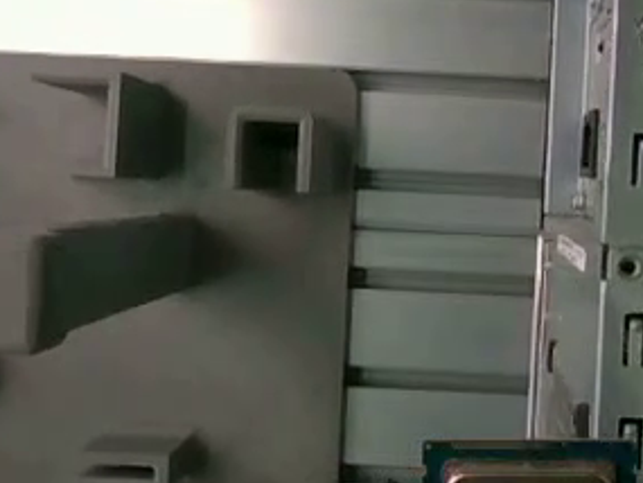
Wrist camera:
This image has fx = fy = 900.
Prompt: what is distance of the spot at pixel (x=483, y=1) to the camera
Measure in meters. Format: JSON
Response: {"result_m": 0.351}

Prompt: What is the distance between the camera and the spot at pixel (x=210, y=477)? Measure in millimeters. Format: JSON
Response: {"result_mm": 376}

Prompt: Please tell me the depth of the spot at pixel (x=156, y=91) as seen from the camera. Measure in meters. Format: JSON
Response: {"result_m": 0.360}

